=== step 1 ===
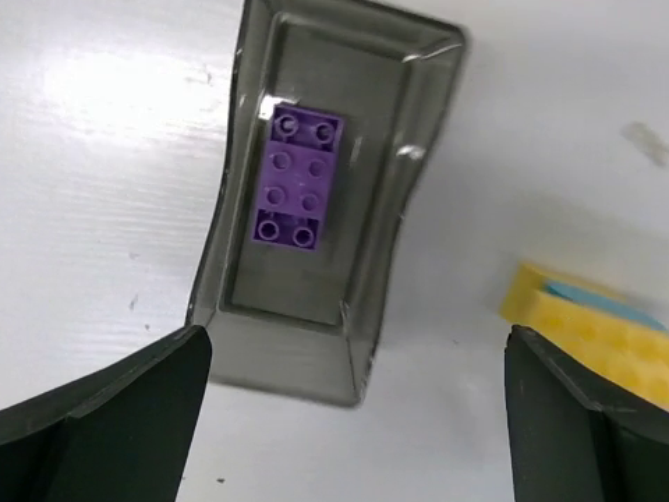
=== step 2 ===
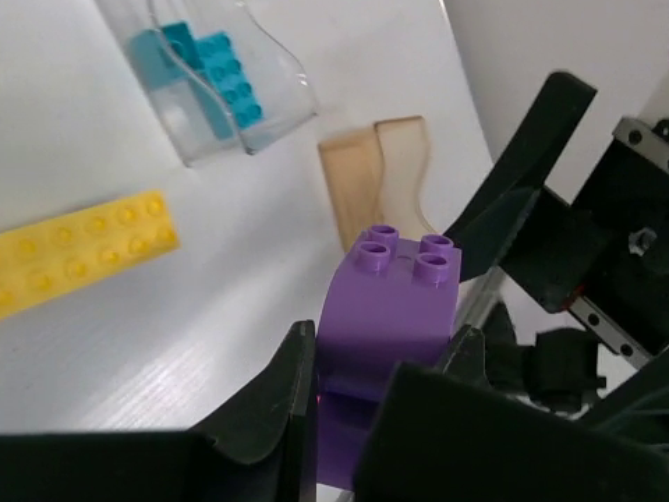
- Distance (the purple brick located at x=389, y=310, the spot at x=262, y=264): 0.29 m
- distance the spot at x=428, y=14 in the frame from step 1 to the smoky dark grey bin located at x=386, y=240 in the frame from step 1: 0.11 m
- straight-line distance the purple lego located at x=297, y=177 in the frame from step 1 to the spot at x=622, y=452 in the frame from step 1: 0.19 m
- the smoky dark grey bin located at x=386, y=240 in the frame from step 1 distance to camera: 0.26 m
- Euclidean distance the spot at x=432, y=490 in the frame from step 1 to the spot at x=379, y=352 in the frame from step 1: 0.10 m
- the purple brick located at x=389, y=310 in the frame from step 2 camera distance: 0.13 m
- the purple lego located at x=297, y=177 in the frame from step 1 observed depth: 0.25 m
